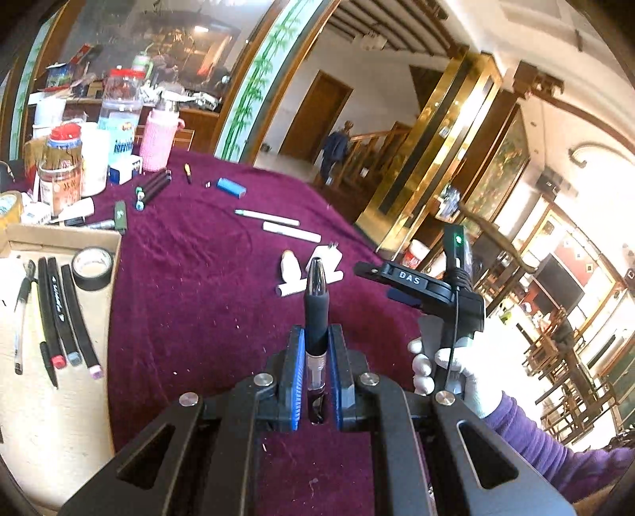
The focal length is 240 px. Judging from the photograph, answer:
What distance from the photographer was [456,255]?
24.1 centimetres

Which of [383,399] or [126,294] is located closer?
[383,399]

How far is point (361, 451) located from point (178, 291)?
26.7 cm

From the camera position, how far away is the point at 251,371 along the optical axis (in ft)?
0.730

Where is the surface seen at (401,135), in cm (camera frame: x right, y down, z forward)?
(139.1, -213.2, 336.8)

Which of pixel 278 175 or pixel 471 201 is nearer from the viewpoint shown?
pixel 278 175

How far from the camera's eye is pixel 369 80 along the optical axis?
3928mm

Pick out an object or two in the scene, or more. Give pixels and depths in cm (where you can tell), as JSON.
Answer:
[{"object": "cardboard tray", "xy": [52, 389]}, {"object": "pink-sleeved flask", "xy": [159, 135], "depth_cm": 39.1}, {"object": "purple tablecloth", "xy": [199, 278], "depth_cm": 28.6}, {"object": "black-grip pen", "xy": [316, 302], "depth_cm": 10.7}]

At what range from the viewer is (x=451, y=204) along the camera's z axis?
93.27 inches

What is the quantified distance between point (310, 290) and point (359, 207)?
301.5 cm

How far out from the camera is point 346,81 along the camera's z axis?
12.886 ft

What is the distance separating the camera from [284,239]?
462 mm

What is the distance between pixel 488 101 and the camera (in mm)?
1556

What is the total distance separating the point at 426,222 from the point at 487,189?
5.853 ft

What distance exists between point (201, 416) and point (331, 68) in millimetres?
5395

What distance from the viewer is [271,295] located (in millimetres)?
326

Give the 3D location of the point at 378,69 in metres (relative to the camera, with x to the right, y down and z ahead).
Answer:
(1.300, -4.081, 3.696)

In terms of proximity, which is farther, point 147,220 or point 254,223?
point 254,223
